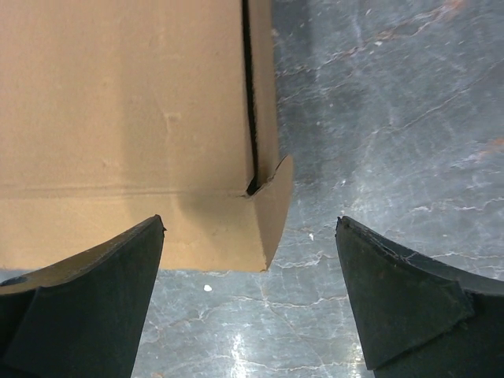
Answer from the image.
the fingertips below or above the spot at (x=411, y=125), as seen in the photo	below
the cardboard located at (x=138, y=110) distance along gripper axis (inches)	2
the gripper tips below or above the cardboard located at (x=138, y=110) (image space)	below
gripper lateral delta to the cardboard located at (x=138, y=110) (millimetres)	left: 58
